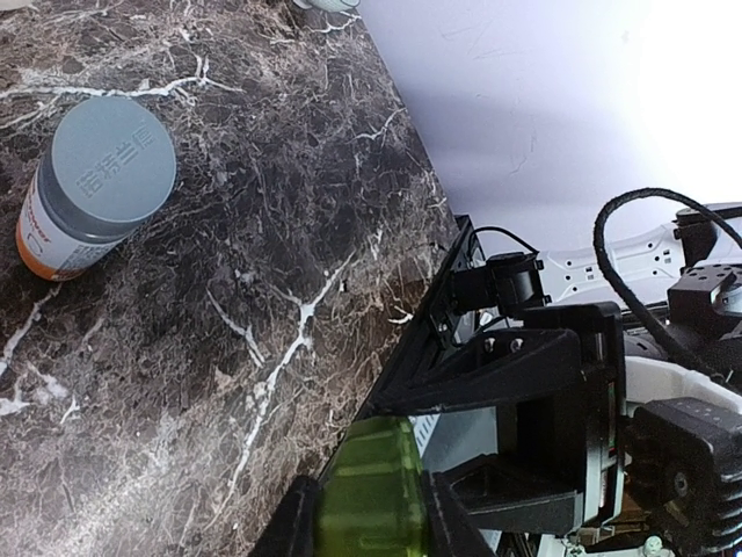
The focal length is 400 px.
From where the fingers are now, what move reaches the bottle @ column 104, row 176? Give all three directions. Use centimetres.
Approximately 9.1 cm to the left, 7.3 cm up and 5.6 cm forward.
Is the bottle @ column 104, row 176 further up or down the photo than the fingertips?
The bottle @ column 104, row 176 is further up in the photo.
